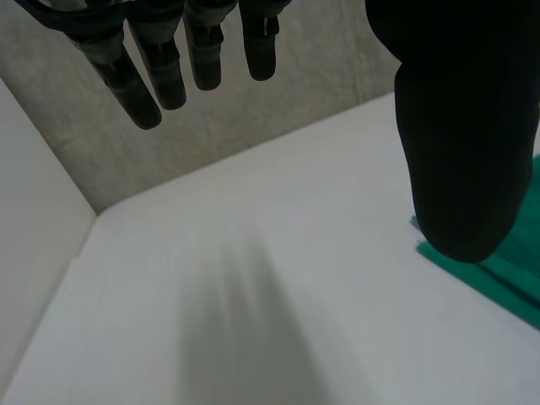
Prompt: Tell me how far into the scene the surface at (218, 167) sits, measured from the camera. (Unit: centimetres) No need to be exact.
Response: About 62 cm.

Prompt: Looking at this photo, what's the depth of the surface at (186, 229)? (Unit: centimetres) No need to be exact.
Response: The depth is 46 cm.

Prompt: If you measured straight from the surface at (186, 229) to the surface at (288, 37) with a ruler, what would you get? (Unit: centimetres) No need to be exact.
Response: Somewhere around 38 cm.

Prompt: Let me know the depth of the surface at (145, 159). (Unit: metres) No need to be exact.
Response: Its depth is about 0.62 m.

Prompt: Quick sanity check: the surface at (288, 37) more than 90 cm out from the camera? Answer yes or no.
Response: No

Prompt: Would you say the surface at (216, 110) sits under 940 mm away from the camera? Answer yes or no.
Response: Yes

